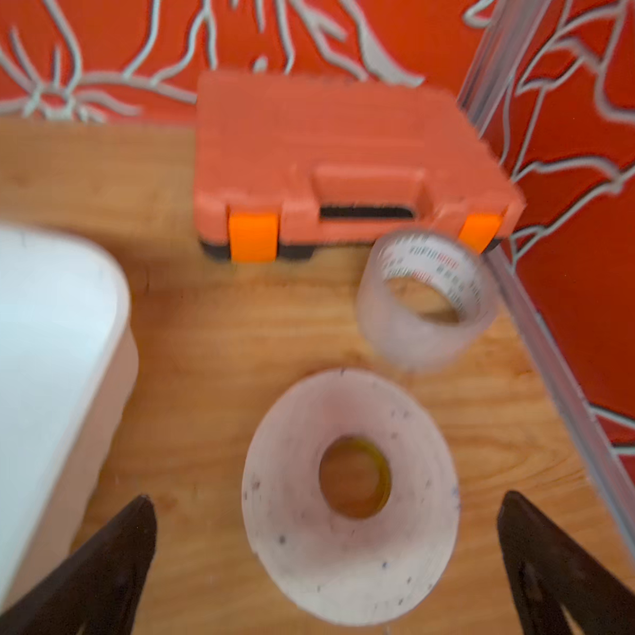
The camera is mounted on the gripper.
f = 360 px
To fit around the white tape roll located at [355, 570], the fingers should spread 124 millimetres.
The depth of the white tape roll located at [355, 570] is 184 millimetres.
